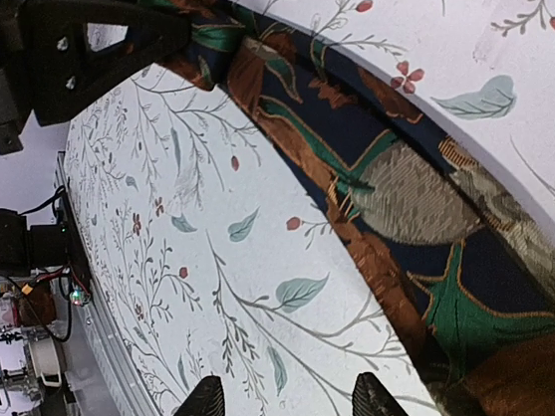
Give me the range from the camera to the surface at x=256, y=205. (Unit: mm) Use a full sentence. From where the picture was taken, the surface at x=256, y=205 is about 162 mm away.
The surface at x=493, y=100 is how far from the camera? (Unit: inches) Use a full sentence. Measured from the camera, the surface at x=493, y=100 is 3.4 in away.
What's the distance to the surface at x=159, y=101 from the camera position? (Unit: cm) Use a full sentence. The camera sees the surface at x=159, y=101 at a depth of 23.7 cm.
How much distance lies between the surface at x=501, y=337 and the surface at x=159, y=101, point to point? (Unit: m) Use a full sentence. The 3D distance between the surface at x=501, y=337 and the surface at x=159, y=101 comes to 0.250 m.
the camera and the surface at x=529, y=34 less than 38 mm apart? No
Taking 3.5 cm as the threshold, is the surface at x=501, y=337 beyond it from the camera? Yes
